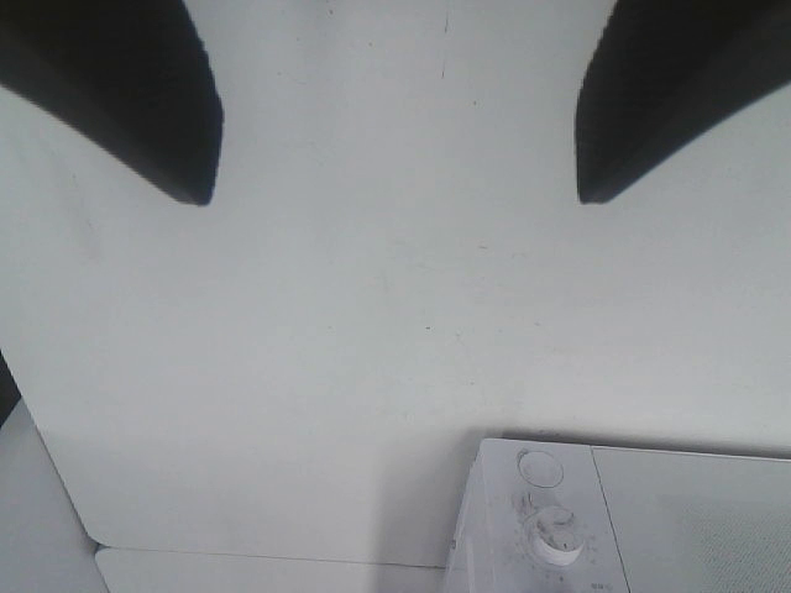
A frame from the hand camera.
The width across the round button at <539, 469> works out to 1.3 inches.
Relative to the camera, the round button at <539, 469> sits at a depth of 19.6 inches.
